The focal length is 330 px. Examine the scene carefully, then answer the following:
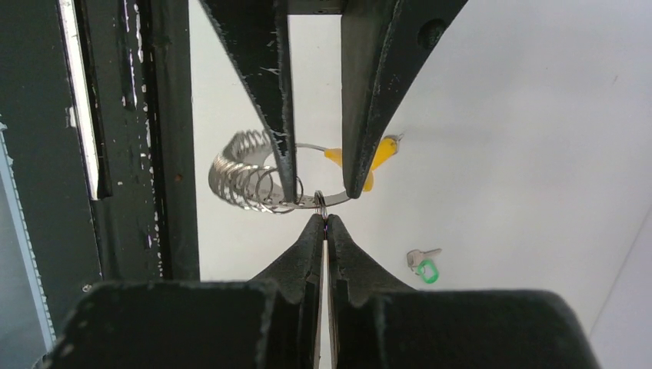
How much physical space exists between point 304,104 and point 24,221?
0.978 feet

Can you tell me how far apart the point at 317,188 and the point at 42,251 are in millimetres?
291

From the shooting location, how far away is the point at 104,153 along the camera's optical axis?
1.049ft

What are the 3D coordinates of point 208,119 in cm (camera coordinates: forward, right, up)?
(33.2, -12.1, 6.6)

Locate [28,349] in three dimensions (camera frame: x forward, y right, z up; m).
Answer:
(0.374, -0.343, -0.188)

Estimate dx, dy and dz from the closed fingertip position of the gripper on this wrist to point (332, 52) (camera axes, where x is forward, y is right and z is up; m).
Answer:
(0.187, 0.005, 0.152)

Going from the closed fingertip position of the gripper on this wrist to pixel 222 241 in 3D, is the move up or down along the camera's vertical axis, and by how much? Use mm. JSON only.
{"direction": "down", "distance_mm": 48}

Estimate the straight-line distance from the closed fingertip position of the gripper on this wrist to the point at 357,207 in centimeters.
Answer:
26.3

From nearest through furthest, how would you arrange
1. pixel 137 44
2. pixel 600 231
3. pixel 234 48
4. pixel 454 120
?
pixel 234 48
pixel 137 44
pixel 454 120
pixel 600 231

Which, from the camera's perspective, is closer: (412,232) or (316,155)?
(316,155)

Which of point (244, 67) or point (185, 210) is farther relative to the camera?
point (185, 210)

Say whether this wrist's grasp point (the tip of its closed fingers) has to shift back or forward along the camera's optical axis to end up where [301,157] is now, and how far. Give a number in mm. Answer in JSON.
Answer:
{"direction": "forward", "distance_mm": 220}

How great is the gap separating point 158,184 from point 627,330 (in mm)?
773

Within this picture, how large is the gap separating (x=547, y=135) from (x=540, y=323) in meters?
0.496

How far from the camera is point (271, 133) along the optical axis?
4.39 inches

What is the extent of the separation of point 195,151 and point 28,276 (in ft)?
0.713

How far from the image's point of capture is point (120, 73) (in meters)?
0.298

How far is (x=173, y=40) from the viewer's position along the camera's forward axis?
303mm

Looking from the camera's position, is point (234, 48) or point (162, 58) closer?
point (234, 48)

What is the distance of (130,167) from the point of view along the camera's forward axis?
32.8 cm

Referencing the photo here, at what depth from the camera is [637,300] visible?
0.554 meters

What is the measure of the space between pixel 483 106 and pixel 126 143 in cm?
39.7

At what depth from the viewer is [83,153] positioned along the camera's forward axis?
0.313 metres

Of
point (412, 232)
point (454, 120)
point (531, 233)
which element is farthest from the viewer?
point (531, 233)

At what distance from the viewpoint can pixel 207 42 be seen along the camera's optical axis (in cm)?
30.8

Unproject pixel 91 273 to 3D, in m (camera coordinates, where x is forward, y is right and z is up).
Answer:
(0.352, -0.256, -0.095)

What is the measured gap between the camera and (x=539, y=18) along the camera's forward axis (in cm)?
37.5
